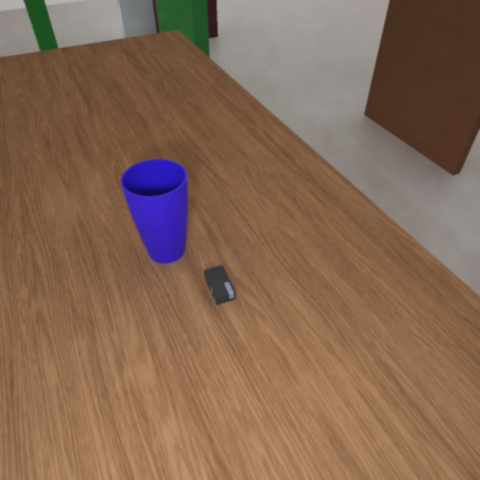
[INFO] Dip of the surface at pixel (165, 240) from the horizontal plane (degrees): 83
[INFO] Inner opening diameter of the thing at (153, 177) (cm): 9.3
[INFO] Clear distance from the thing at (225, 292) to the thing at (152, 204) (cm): 5.9
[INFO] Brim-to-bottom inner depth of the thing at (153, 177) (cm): 15.5
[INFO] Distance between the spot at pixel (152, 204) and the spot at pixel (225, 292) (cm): 17.5
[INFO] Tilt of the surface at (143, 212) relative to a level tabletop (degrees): 86
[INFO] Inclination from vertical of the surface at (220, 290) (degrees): 90
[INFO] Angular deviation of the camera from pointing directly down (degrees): 46
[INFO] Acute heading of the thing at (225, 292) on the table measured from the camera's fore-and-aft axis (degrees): 21
